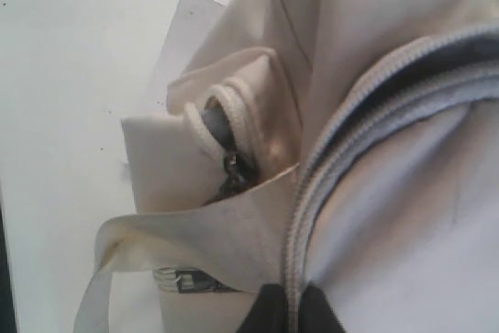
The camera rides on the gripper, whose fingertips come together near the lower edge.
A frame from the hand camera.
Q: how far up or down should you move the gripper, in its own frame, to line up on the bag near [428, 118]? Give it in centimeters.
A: It's 4.8 cm up.
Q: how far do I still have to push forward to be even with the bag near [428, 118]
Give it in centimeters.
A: 2.7 cm.
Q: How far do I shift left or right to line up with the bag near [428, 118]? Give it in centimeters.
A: For the bag near [428, 118]: 3.9 cm right.
